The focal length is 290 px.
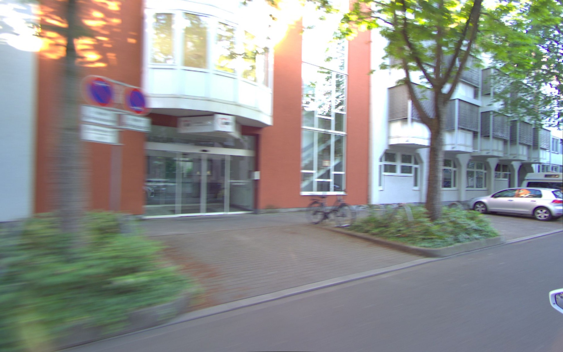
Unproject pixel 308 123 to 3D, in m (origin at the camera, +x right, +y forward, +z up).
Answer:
(1.29, 15.18, 2.77)

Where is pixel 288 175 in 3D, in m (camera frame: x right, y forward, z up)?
(0.22, 12.32, 0.11)

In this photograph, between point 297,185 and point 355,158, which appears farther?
point 355,158

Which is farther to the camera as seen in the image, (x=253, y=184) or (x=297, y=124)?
(x=297, y=124)

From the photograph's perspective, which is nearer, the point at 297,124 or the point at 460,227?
the point at 460,227

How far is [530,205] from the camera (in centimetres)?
1386

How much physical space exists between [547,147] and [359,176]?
96.9ft

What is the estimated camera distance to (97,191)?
854cm

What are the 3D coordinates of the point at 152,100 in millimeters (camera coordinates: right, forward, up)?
(-3899, 8571, 2208)

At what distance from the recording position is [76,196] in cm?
332

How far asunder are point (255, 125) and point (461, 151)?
16.3 meters

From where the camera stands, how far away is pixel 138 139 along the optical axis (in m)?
9.10

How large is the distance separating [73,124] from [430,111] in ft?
24.3

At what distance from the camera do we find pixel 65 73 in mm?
3288

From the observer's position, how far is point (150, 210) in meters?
10.7

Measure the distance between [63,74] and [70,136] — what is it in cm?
68

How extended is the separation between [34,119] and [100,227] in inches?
187

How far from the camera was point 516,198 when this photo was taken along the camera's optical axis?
1418 centimetres

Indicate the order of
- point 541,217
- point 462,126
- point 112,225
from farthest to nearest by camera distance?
point 462,126
point 541,217
point 112,225

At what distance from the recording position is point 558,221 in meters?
12.6

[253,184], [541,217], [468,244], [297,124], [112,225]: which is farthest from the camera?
[541,217]

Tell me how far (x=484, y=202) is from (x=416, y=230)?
37.2ft

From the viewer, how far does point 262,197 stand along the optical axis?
1163cm
